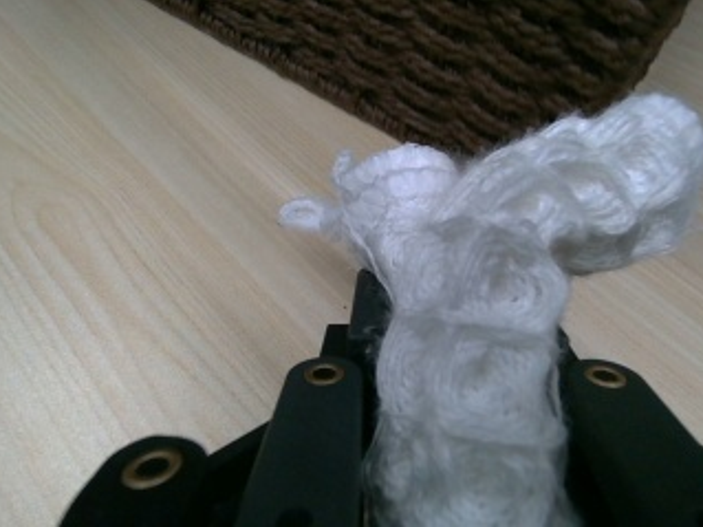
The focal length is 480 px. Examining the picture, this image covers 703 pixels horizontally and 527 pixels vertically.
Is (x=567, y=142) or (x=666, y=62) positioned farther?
(x=666, y=62)

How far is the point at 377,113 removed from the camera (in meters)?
0.197

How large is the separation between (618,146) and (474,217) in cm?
2.6

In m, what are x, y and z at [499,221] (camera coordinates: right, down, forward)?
(0.023, -0.007, 0.073)

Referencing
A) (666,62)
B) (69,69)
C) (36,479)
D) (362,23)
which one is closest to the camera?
(36,479)

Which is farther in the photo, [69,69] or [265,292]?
[69,69]

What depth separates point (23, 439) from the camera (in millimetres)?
137

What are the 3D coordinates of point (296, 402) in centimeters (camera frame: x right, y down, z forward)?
(-0.8, 2.0, 6.9)

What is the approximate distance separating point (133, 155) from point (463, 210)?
15.3 cm

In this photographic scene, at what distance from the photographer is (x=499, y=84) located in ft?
0.529

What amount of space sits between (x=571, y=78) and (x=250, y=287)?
124 millimetres

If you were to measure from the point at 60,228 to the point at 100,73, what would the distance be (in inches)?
3.10

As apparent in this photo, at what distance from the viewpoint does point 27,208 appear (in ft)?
0.571

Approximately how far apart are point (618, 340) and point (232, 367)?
0.126 meters

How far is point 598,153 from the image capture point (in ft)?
0.242

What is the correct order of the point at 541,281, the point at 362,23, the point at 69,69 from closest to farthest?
1. the point at 541,281
2. the point at 362,23
3. the point at 69,69

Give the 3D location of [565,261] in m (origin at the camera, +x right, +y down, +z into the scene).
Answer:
(0.035, 0.000, 0.075)

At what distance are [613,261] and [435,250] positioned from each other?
0.030 metres

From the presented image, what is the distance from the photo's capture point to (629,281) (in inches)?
6.58

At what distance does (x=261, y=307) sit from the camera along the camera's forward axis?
15.8 cm

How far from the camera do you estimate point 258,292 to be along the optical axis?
16.1 centimetres

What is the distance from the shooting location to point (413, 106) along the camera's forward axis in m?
0.187

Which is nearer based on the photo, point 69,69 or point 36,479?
point 36,479
